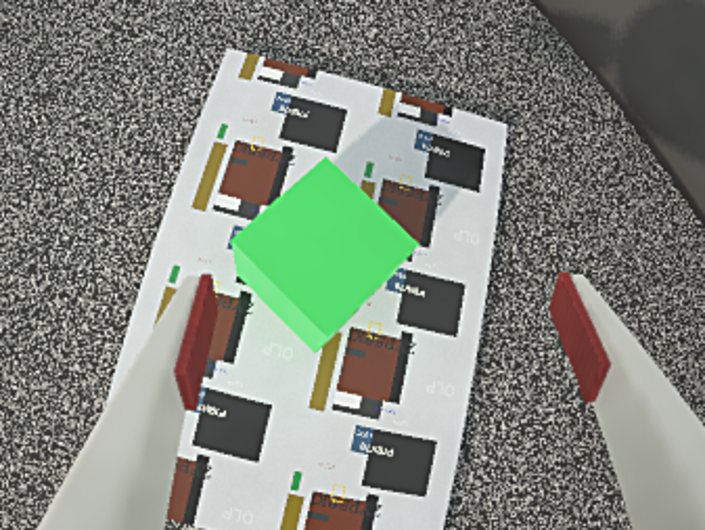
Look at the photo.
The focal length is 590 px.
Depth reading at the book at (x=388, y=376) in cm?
26 cm
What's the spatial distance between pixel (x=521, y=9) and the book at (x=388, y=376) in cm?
25 cm
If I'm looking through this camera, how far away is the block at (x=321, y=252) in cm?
22 cm
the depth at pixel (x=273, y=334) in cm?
26 cm
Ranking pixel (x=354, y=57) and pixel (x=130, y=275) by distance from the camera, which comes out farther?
pixel (x=354, y=57)
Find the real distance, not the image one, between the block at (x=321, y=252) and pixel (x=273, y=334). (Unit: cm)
6 cm
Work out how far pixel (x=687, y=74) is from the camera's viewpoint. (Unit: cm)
30 cm
